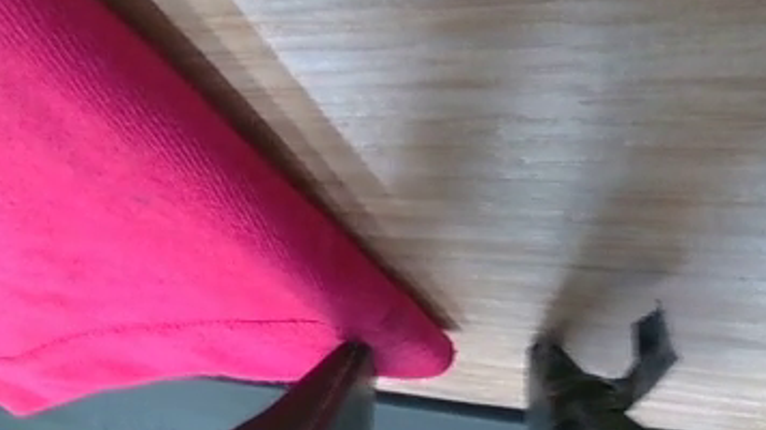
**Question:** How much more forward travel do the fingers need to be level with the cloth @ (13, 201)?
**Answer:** 0.005 m

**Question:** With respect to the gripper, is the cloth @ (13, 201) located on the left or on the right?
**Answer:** left

